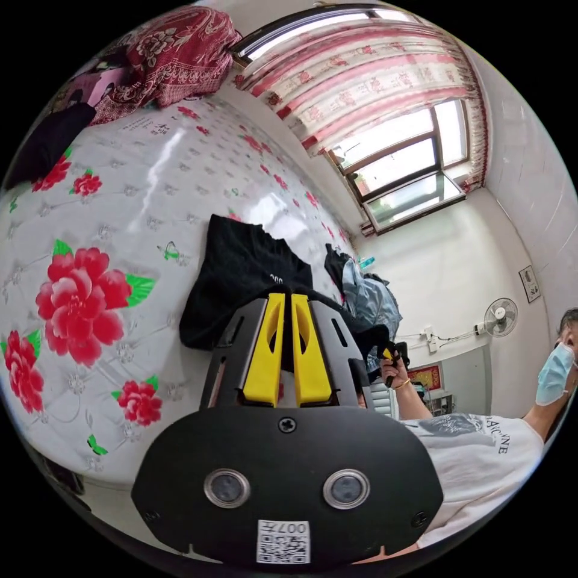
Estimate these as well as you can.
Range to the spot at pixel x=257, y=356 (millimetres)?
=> 75
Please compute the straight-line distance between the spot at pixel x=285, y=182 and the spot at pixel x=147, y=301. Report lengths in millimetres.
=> 1078
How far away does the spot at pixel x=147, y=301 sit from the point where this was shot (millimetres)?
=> 221
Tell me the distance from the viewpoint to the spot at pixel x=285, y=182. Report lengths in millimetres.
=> 975
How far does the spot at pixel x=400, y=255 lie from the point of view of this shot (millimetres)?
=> 1823
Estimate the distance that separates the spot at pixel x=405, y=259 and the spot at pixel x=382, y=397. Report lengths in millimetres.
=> 1704
